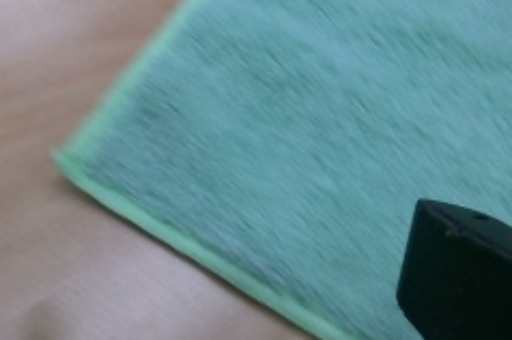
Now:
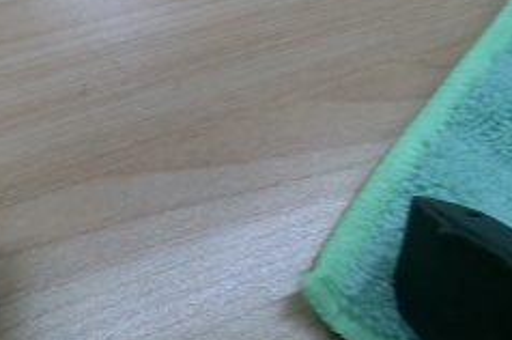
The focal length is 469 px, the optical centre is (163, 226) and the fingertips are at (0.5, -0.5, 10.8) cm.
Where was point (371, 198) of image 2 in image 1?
[106, 100]
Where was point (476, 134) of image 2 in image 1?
[188, 49]
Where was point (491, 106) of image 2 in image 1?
[200, 29]
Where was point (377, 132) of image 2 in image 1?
[119, 59]
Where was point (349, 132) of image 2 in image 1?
[101, 63]
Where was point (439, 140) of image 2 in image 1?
[163, 57]
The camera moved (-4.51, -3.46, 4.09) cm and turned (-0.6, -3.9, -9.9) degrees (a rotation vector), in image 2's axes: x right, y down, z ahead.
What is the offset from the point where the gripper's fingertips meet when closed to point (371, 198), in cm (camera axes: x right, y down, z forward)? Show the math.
Match in image 1: (106, 100)
Lens distortion: small
With the camera's turn undone = (106, 100) rotated by (0.6, 3.9, 9.9) degrees = (161, 90)
Parallax in x = 161 - 371 = -210 px
Pixels from centre = 161 - 163 = -2 px
Depth = (focal length × move right - pixels from centre × move ahead) / parallax = (469 × (-4.51) - (-2) × 4.09) / (-210) = (-2115.19 - (-8.18)) / (-210) = -2107.01 / (-210) = 10.0 cm
Right of the camera = (x - centre x) × depth / focal length = (371 - 163) × 10.0 / 469 = 4.4 cm
Down from the camera = (y - centre y) × depth / focal length = (198 - 226) × 10.0 / 469 = -0.6 cm
From the fingertips = (right, down, depth) - fingertips = (4.4, -0.6, 10.0) - (0.5, -0.5, 10.8) = (3.9, -0.1, -0.8) cm
Between the fingers? maybe
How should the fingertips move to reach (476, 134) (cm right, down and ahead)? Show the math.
Match in image 1: (188, 49)
Lens distortion: small
With the camera's turn undone = (188, 49) rotated by (0.6, 3.9, 9.9) degrees = (251, 52)
Parallax in x = 251 - 476 = -225 px
Pixels from centre = 251 - 163 = 88 px
Depth = (focal length × move right - pixels from centre × move ahead) / parallax = (469 × (-4.51) - 88 × 4.09) / (-225) = (-2115.19 - 359.92) / (-225) = -2475.11 / (-225) = 11.0 cm
Right of the camera = (x - centre x) × depth / focal length = (476 - 163) × 11.0 / 469 = 7.3 cm
Down from the camera = (y - centre y) × depth / focal length = (134 - 226) × 11.0 / 469 = -2.2 cm
From the fingertips = (right, down, depth) - fingertips = (7.3, -2.2, 11.0) - (0.5, -0.5, 10.8) = (6.8, -1.7, 0.2) cm
Between the fingers? no
